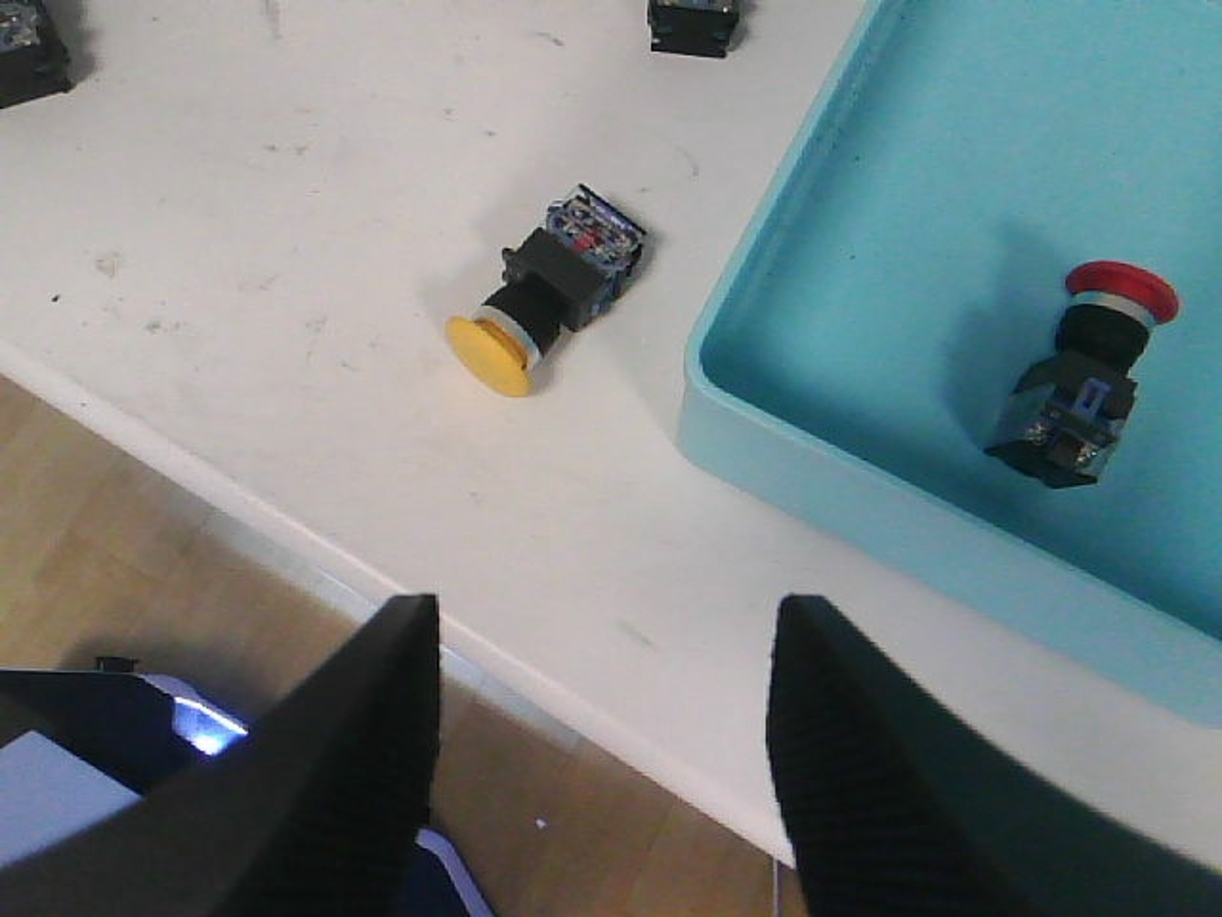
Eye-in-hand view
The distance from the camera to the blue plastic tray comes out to three hundred sixty-six millimetres.
